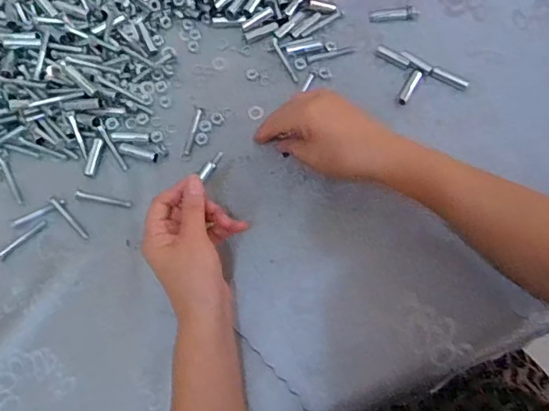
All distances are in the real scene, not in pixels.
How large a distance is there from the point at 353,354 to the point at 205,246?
0.544 ft

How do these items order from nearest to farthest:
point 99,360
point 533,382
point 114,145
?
point 99,360 → point 114,145 → point 533,382

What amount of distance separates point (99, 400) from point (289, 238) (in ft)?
0.74

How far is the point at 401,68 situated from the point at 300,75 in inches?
4.28

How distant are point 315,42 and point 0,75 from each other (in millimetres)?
331

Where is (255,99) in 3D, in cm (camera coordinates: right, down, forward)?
(-2.0, -11.4, 55.4)

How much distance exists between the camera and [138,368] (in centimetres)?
46.5

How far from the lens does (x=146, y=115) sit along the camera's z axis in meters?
0.55

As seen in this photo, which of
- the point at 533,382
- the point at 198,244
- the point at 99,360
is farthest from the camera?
the point at 533,382

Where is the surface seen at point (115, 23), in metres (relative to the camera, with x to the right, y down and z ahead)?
(-0.173, -0.198, 0.559)

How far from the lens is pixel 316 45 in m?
0.55

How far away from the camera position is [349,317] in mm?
474

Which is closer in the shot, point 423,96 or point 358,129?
point 358,129

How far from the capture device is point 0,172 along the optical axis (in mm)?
536

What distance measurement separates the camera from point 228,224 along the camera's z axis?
1.476 feet

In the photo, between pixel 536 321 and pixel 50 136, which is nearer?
pixel 536 321

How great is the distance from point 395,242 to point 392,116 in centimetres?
13.8

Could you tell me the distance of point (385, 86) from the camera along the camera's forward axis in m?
0.55

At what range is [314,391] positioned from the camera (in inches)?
17.75

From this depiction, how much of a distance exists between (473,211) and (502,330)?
0.389 ft

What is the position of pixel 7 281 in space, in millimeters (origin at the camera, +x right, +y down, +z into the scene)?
(-256, 73, 495)

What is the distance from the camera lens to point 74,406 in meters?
0.46
